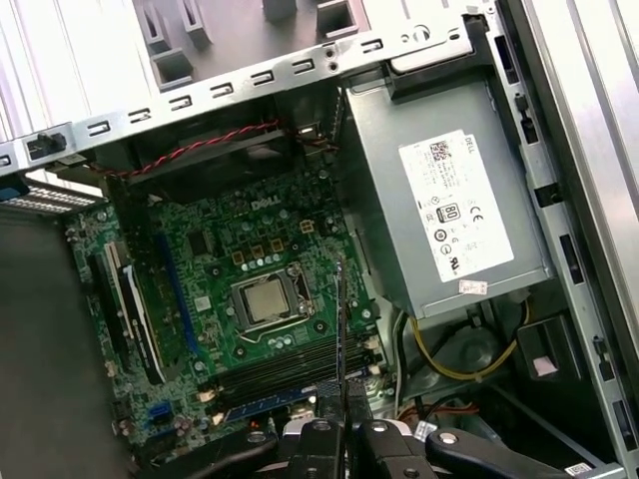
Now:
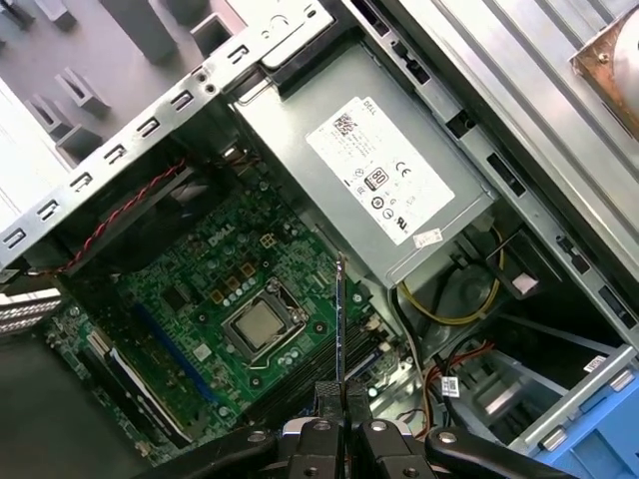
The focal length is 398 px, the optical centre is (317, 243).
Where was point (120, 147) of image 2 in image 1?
[229, 85]
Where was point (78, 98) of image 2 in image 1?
[188, 23]
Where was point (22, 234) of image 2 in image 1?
[107, 127]
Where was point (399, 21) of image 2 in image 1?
[533, 77]
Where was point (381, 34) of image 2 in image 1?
[510, 82]
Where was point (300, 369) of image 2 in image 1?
[285, 357]
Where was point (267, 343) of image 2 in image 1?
[265, 320]
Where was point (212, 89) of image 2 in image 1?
[334, 67]
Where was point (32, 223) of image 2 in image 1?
[120, 121]
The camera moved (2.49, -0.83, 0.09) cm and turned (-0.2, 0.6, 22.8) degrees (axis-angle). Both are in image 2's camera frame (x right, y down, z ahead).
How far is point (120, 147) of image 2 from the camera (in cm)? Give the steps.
In image 1: (229, 85)
Lens distortion: small
Corrected for the turn = (229, 85) rotated by (0.2, -0.6, -22.8) degrees = (170, 130)
Shift in x = 170 − 120 = 50 px
Pixels from centre = 170 − 317 = -147 px
Depth = (focal length × move right − pixels from centre × move ahead) ÷ shift = (398 × 2.49 − (-147) × 0.09) ÷ 50 = (991.02 − (-13.23)) ÷ 50 = 1004.25 ÷ 50 = 20.1 cm
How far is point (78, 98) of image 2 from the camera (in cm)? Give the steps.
In image 1: (188, 23)
Lens distortion: small
Corrected for the turn = (188, 23) rotated by (0.2, -0.6, -22.8) degrees = (107, 89)
Shift in x = 107 − 78 = 29 px
Pixels from centre = 107 − 317 = -210 px
Depth = (focal length × move right − pixels from centre × move ahead) ÷ shift = (398 × 2.49 − (-210) × 0.09) ÷ 29 = (991.02 − (-18.9)) ÷ 29 = 1009.92 ÷ 29 = 34.8 cm
